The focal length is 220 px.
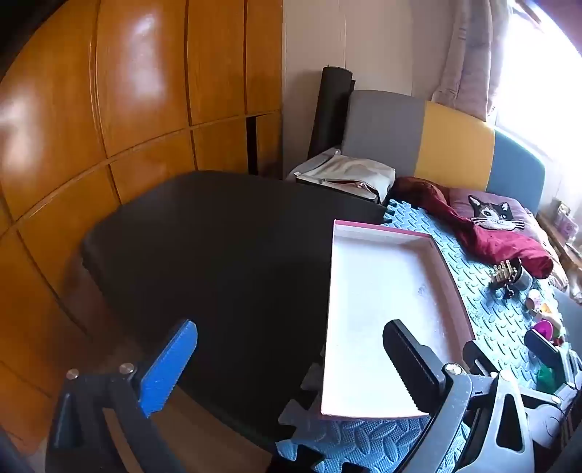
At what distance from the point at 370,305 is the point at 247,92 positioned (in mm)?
1173

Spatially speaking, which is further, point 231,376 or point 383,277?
point 383,277

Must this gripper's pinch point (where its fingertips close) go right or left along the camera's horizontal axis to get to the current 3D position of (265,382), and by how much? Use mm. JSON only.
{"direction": "left", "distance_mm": 24}

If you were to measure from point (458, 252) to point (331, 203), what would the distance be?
309mm

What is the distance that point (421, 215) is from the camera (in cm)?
46.3

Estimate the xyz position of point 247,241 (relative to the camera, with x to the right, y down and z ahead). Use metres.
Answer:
(-0.075, -0.023, 0.397)

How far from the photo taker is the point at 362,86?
3.080 feet

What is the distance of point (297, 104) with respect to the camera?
1208 mm

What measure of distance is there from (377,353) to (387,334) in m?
0.142

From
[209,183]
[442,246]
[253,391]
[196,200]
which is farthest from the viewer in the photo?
[209,183]

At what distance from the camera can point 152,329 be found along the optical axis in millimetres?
245

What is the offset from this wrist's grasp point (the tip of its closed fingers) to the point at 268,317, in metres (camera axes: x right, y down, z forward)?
(-0.025, 0.045, 0.138)

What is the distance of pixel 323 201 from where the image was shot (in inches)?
20.28

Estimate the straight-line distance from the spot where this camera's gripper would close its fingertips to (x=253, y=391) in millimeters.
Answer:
127

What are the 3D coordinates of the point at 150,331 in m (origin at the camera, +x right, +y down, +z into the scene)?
(-0.186, 0.104, 0.244)

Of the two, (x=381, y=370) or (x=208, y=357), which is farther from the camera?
(x=208, y=357)

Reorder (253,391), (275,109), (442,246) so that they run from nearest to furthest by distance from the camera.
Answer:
(253,391)
(442,246)
(275,109)

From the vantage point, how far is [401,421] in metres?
0.154

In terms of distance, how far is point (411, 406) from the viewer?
16.2cm

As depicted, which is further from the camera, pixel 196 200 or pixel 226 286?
pixel 196 200

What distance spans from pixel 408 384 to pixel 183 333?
10.3cm

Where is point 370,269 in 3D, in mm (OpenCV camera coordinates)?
(121, 24, 316)

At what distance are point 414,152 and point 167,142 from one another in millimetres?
1042

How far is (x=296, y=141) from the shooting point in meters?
1.371

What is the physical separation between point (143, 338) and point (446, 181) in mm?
1157

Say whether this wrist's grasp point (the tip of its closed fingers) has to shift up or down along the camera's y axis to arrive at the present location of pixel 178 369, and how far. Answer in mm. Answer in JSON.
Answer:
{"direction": "down", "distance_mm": 17}

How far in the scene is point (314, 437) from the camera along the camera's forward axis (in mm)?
152
